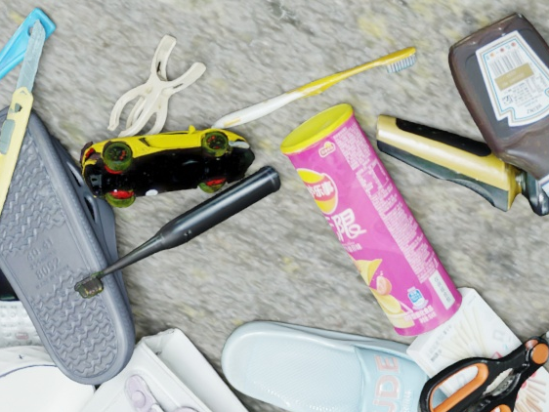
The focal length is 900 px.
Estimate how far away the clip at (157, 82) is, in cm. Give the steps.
Opposite edges: (175, 37), (108, 129)
Actual span across the view ≈ 10.1 cm
Apparent span = sqrt((175 - 108)^2 + (129 - 37)^2) = 114 px
Distance from the camera = focal length * actual span / apparent span = 900 * 10.1 / 114 = 79.7 cm
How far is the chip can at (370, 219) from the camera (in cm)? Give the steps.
Opposite edges: (310, 117), (431, 329)
Actual span across the view ≈ 21.9 cm
Apparent span = sqrt((431 - 310)^2 + (329 - 117)^2) = 244 px
Distance from the camera = focal length * actual span / apparent span = 900 * 21.9 / 244 = 80.8 cm
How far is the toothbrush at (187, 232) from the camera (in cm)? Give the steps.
Opposite edges: (75, 291), (278, 174)
Actual span across the view ≈ 20.6 cm
Apparent span = sqrt((278 - 75)^2 + (291 - 174)^2) = 234 px
Distance from the camera = focal length * actual span / apparent span = 900 * 20.6 / 234 = 79.2 cm
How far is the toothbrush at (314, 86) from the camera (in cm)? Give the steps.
Opposite edges: (212, 126), (414, 54)
Actual span across the view ≈ 19.2 cm
Apparent span = sqrt((414 - 212)^2 + (126 - 54)^2) = 214 px
Distance from the camera = focal length * actual span / apparent span = 900 * 19.2 / 214 = 80.7 cm
